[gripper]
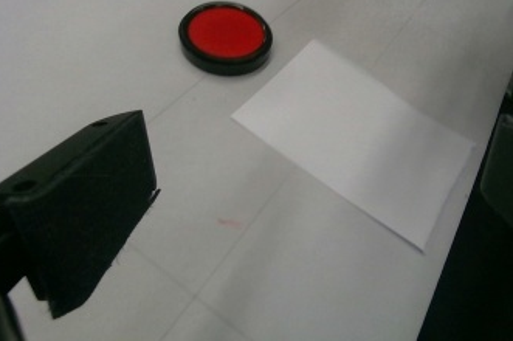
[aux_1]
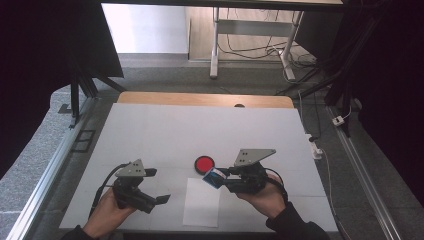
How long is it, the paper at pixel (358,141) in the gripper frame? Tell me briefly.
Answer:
It's about 0.149 m long.
